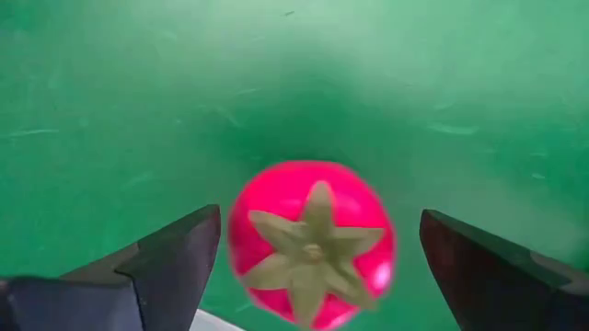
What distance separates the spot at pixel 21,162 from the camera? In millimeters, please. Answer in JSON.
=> {"estimate_mm": 160}
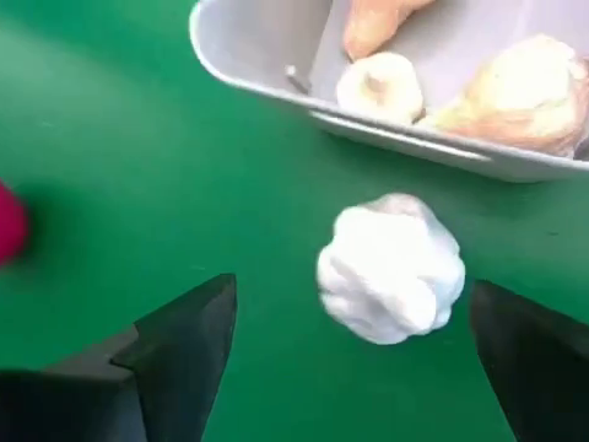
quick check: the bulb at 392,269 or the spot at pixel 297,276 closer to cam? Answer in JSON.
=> {"estimate": "bulb at 392,269"}
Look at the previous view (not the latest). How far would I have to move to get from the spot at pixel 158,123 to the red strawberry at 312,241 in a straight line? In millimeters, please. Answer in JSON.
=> {"estimate_mm": 102}
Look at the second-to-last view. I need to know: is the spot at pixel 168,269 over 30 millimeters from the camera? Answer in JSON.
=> {"estimate": true}
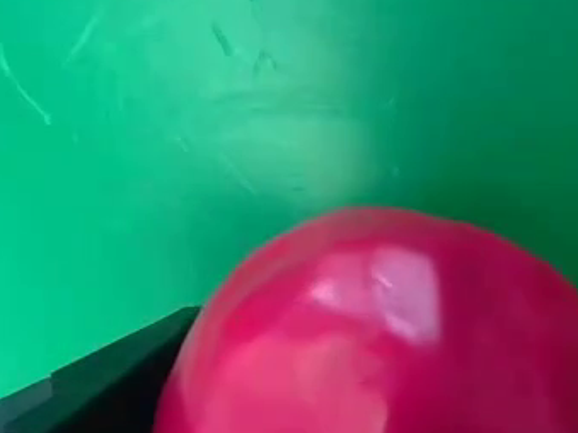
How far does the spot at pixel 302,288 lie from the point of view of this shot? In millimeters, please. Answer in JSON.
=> {"estimate_mm": 74}
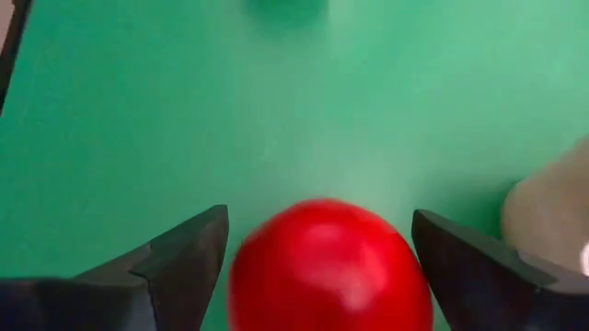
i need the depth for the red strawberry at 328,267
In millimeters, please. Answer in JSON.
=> {"estimate_mm": 78}
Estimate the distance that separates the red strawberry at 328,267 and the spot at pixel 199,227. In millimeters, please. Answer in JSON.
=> {"estimate_mm": 37}
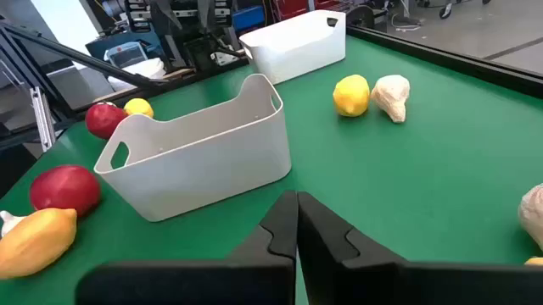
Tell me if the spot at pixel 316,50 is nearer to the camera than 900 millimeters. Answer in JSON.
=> {"estimate": true}
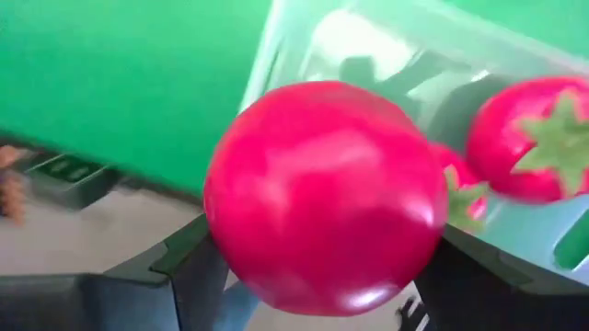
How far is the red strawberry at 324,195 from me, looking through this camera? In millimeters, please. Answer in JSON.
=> {"estimate_mm": 65}
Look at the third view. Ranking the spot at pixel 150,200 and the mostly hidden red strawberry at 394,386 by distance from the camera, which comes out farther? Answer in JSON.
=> {"estimate": "spot at pixel 150,200"}
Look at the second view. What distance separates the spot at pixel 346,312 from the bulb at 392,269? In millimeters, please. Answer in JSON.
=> {"estimate_mm": 26}
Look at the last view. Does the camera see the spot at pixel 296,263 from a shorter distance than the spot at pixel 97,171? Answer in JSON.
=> {"estimate": true}
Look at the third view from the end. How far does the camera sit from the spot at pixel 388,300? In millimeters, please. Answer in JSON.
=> {"estimate_mm": 77}
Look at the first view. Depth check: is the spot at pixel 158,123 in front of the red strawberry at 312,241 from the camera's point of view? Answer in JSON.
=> {"estimate": false}
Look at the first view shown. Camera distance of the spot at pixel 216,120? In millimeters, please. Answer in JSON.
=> {"estimate_mm": 150}
